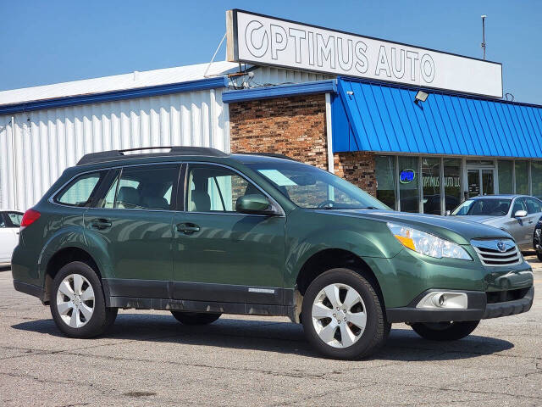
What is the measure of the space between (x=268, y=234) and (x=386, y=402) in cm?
240

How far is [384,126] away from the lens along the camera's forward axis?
75.9 ft

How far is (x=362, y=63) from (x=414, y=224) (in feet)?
69.0

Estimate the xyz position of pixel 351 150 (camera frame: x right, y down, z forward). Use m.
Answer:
(2.06, -1.36, 22.34)

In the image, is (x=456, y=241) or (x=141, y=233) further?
(x=141, y=233)

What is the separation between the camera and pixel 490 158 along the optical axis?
29.6 meters

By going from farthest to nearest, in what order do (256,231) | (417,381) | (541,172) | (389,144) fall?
(541,172) → (389,144) → (256,231) → (417,381)

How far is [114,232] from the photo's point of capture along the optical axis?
8.61 meters

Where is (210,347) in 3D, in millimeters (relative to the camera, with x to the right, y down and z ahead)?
(-574, 1362, 8234)

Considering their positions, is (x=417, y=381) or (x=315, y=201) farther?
(x=315, y=201)

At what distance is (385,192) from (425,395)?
19155 mm

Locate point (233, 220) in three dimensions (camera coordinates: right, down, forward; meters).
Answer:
(-0.34, 0.16, 7.89)

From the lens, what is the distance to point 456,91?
31.9 meters

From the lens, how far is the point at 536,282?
14.6 m

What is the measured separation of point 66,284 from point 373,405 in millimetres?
4351

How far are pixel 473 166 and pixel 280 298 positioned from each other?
891 inches

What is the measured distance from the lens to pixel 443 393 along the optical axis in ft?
19.3

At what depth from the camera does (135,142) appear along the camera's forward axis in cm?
2605

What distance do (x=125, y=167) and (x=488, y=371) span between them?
4280mm

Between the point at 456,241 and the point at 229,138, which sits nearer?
the point at 456,241

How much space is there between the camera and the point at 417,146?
79.3 ft

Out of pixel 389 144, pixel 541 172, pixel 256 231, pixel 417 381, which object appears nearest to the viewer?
pixel 417 381

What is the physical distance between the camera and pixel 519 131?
29578 mm
